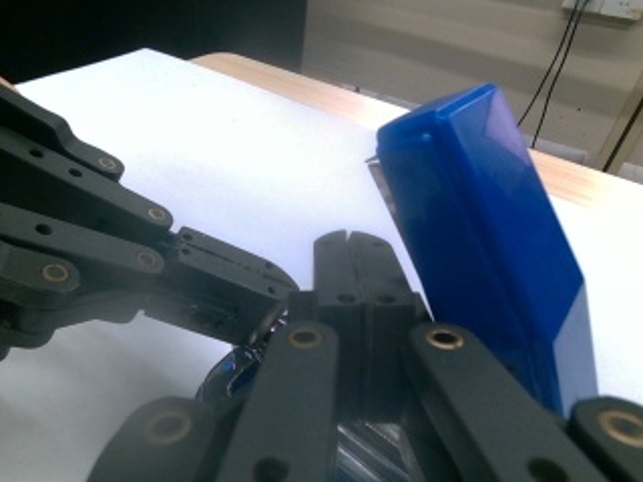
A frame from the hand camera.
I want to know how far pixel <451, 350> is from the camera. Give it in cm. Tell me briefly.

Measured from the camera, pixel <451, 350> is 6.7 cm away.

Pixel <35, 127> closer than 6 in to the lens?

Yes.

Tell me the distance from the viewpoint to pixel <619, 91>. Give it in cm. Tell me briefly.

Looking through the camera, pixel <619, 91> is about 112.7 cm away.

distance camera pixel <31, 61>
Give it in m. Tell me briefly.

Measured from the camera, pixel <31, 61> is 0.655 m away.

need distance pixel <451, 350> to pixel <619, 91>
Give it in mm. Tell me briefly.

Taking depth into account, pixel <451, 350> and pixel <619, 91> are 1356 mm apart.

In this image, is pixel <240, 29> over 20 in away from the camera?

Yes.

